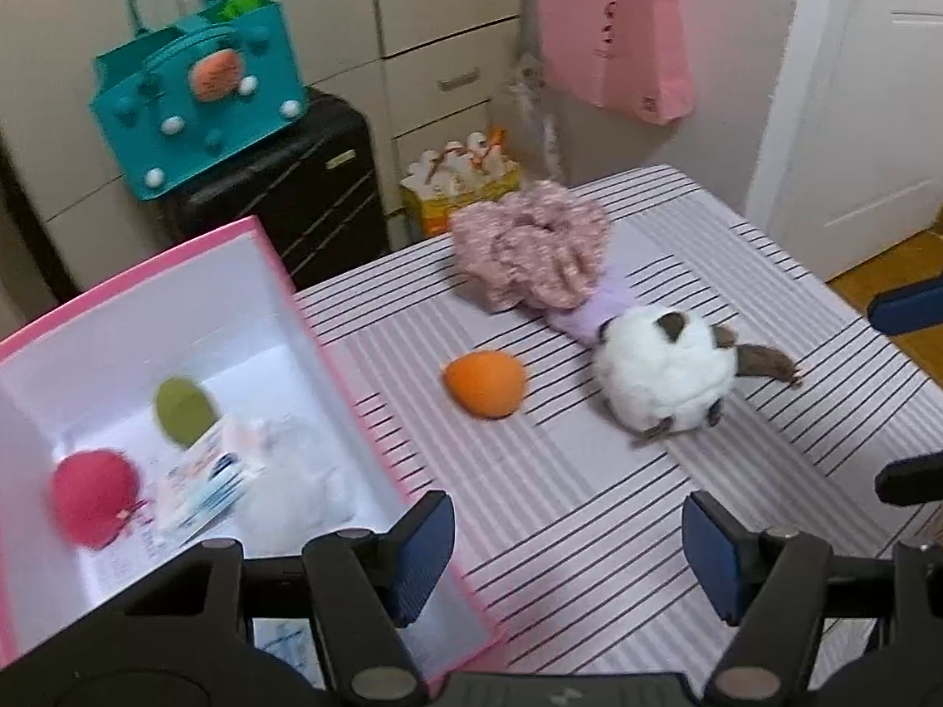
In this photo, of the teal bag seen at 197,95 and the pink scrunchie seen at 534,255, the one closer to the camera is the pink scrunchie.
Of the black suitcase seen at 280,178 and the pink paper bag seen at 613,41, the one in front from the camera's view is the black suitcase.
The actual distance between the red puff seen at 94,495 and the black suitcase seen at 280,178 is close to 67 cm.
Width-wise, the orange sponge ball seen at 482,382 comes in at 5 cm.
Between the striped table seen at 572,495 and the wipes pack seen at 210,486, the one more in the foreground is the wipes pack.
